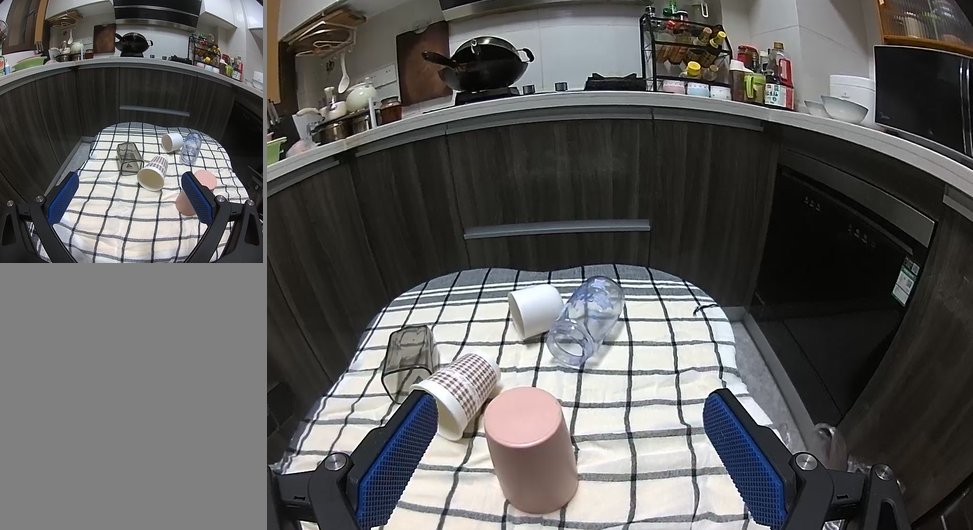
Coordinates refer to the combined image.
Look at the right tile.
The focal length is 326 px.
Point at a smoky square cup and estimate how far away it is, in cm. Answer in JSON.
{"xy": [408, 357], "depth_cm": 35.1}
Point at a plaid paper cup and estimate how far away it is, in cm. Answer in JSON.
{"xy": [460, 392], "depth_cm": 30.6}
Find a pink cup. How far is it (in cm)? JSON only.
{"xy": [531, 457], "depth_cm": 20.5}
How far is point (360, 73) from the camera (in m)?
1.04
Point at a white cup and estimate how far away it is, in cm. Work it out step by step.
Position in the image: (535, 305)
Edge pixels: (530, 284), (544, 334)
Size in pixels = sqrt((544 - 530)**2 + (334 - 284)**2) = 52 px
Real size ~ 6.9 cm
Distance = focal length * real size / size in pixels = 326 * 6.9 / 52 = 43.3 cm
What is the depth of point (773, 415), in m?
0.81
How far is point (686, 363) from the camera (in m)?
0.40
